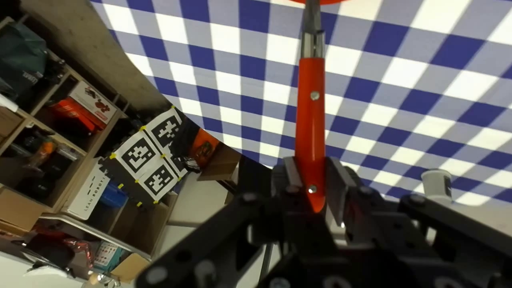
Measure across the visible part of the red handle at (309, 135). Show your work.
True size ≈ 1.5 cm
Opposite edges: (295, 135), (324, 135)
Apparent size = 324 - 295 = 29 px
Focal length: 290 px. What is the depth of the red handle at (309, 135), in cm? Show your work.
Distance from the camera = focal length * true size / apparent size = 290 * 1.5 / 29 = 15.0 cm
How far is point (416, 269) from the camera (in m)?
0.079
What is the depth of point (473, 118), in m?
0.416
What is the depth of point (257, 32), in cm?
39.4
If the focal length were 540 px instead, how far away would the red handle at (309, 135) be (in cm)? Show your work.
Distance from the camera = focal length * true size / apparent size = 540 * 1.5 / 29 = 27.9 cm
